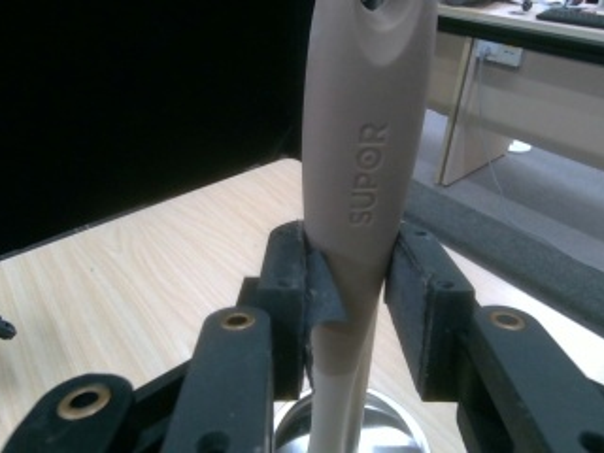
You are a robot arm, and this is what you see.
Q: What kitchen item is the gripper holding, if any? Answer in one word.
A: utensil
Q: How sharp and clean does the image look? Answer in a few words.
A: slightly soft and grainy
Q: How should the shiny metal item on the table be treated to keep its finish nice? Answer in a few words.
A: avoid scratching its surface
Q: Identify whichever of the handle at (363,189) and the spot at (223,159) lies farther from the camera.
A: the spot at (223,159)
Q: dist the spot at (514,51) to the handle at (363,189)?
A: approximately 157.4 centimetres
